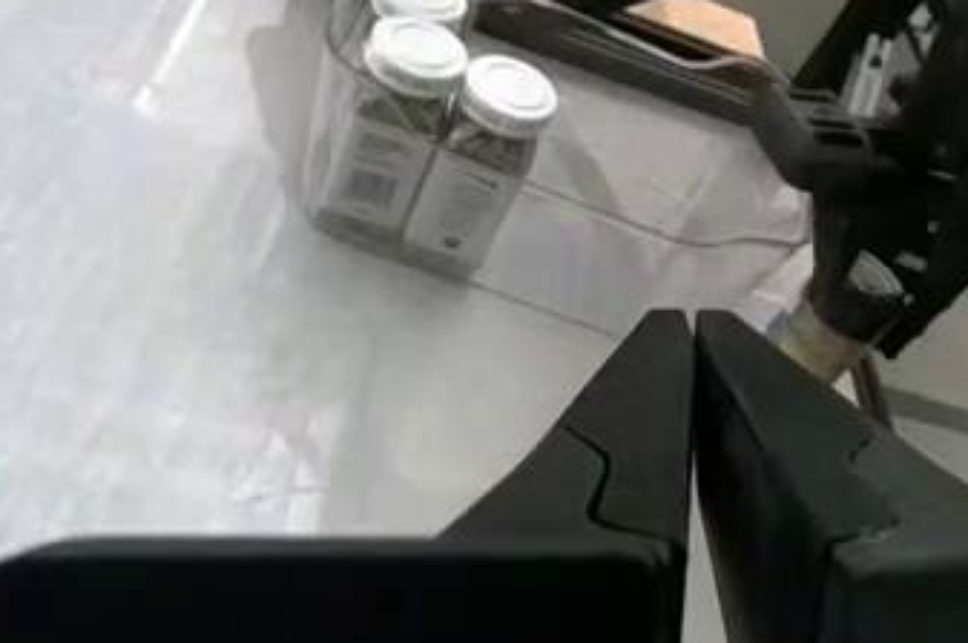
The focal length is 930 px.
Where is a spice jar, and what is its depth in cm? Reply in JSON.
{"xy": [506, 96], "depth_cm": 43.0}
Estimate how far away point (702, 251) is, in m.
0.591
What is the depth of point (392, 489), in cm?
38.8
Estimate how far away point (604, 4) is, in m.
0.672
